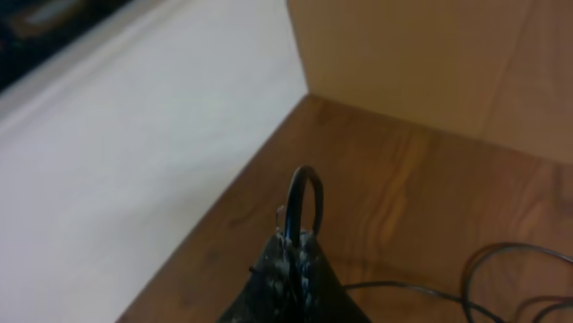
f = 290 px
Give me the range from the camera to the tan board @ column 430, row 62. 51.8 cm
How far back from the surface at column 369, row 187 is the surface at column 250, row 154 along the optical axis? 10.2 cm
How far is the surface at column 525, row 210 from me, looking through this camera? 48.1 cm
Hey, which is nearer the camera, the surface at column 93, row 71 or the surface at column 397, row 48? The surface at column 93, row 71
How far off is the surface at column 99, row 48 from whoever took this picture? 40.1 cm
